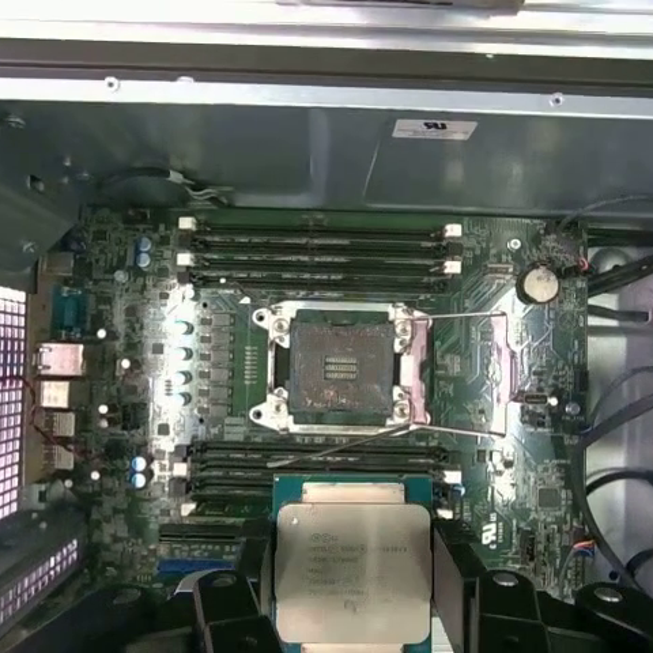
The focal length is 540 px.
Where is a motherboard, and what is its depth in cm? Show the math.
Pixel: (227, 350)
Endpoints: (41, 394), (584, 403)
Span in pixels = sqrt((584 - 41)^2 + (403 - 394)^2) = 543 px
True span: about 30.2 cm
Distance = focal length * true span / span in pixels = 540 * 30.2 / 543 = 30.0 cm
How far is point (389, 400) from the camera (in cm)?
30.7
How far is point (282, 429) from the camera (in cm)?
30.8
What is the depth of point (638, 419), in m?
0.325
